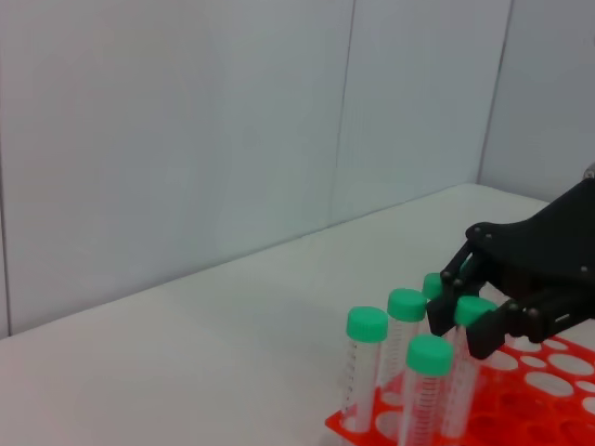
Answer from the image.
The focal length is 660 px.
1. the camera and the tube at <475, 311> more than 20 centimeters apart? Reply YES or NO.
YES
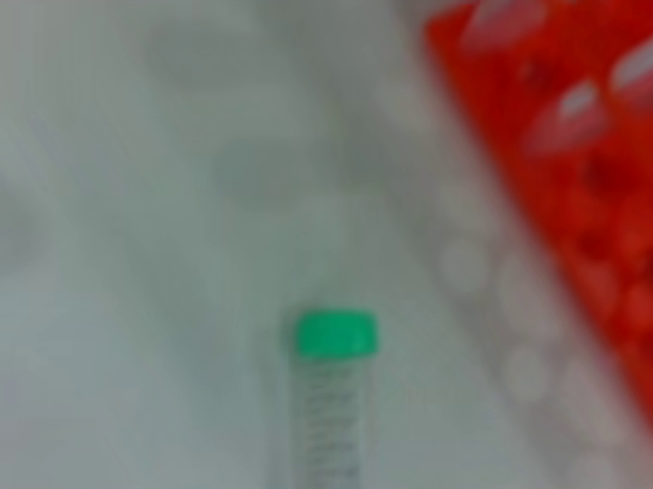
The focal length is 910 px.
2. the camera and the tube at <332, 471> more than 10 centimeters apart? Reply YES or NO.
YES
